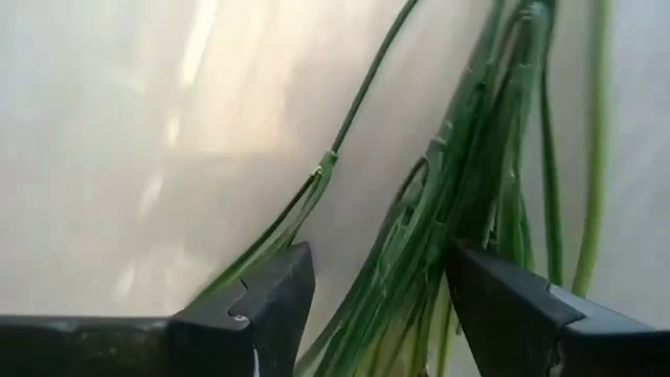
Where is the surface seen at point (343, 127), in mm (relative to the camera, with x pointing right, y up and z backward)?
(2, 19, -101)

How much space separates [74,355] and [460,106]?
0.100 meters

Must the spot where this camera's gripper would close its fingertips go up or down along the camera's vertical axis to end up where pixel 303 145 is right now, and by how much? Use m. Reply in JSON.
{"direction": "up", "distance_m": 0.033}

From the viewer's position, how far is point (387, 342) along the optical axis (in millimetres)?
110

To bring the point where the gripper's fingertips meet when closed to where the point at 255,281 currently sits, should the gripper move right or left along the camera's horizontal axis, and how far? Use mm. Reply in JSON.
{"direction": "left", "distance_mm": 28}

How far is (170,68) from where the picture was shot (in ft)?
0.311

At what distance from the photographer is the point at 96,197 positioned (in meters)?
0.103

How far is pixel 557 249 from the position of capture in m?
0.111

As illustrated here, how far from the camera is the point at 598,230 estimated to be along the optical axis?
11.1 centimetres

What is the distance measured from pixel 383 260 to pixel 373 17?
0.232ft

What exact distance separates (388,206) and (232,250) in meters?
0.052

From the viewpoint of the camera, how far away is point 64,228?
105 millimetres

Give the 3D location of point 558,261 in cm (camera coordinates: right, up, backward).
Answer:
(7.3, -2.3, -11.2)

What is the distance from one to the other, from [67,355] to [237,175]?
0.234 feet

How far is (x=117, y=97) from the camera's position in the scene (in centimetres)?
9.6

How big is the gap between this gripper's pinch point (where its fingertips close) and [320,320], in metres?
0.030

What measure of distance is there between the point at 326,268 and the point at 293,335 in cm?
2.4

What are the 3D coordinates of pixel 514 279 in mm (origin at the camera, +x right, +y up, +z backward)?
(38, -19, -73)

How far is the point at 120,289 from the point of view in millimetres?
111

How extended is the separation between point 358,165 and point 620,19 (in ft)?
0.283

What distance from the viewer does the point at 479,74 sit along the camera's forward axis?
97 millimetres

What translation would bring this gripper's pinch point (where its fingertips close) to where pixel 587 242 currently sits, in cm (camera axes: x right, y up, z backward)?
(7.3, 0.2, -0.2)
